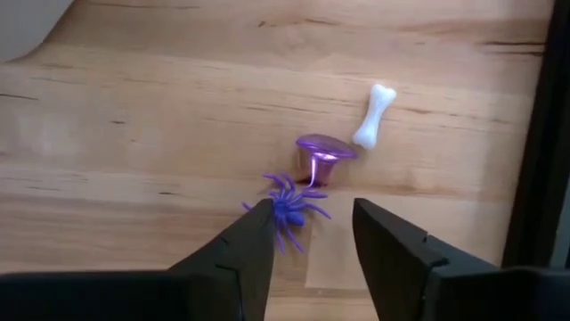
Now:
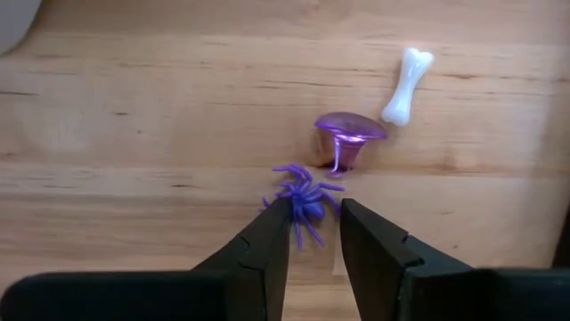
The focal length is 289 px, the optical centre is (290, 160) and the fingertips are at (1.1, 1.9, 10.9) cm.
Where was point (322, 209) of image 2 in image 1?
[303, 218]
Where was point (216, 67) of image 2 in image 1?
[212, 87]
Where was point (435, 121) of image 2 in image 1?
[398, 147]
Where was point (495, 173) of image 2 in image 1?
[448, 195]
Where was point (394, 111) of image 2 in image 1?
[364, 136]
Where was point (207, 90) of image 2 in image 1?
[201, 107]
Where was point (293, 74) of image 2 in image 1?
[279, 99]
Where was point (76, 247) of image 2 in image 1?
[53, 250]
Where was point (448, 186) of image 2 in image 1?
[409, 205]
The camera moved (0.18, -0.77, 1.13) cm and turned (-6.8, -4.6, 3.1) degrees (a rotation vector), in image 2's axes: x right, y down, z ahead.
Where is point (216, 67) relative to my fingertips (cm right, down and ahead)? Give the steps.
Match in image 1: (212, 87)
Lens distortion: small
With the camera's turn undone = (212, 87) rotated by (6.8, 4.6, -3.1) degrees = (229, 55)
Parallax in x = 229 - 216 = 13 px
Pixels from centre = 229 - 290 = -61 px
Depth = (focal length × move right - pixels from centre × move ahead) / parallax = (289 × 0.18 - (-61) × 1.13) / 13 = (52.02 - (-68.93)) / 13 = 120.95 / 13 = 9.3 cm
Right of the camera = (x - centre x) × depth / focal length = (216 - 290) × 9.3 / 289 = -2.4 cm
Down from the camera = (y - centre y) × depth / focal length = (67 - 160) × 9.3 / 289 = -3.0 cm
From the fingertips = (right, down, depth) - fingertips = (-2.4, -3.0, 9.3) - (1.1, 1.9, 10.9) = (-3.5, -4.9, -1.6) cm
Between the fingers? no
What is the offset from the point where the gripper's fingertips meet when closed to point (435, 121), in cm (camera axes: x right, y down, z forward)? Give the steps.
Match in image 1: (398, 147)
Lens distortion: small
With the camera's turn undone = (398, 147) rotated by (6.8, 4.6, -3.1) degrees = (425, 104)
Parallax in y = 104 - 121 = -17 px
Pixels from centre = 104 - 160 = -56 px
Depth = (focal length × move down - pixels from centre × move ahead) / parallax = (289 × (-0.77) - (-56) × 1.13) / (-17) = (-222.53 - (-63.28)) / (-17) = -159.25 / (-17) = 9.4 cm
Right of the camera = (x - centre x) × depth / focal length = (435 - 290) × 9.4 / 289 = 4.7 cm
Down from the camera = (y - centre y) × depth / focal length = (121 - 160) × 9.4 / 289 = -1.3 cm
From the fingertips = (right, down, depth) - fingertips = (4.7, -1.3, 9.4) - (1.1, 1.9, 10.9) = (3.6, -3.2, -1.5) cm
Between the fingers? no
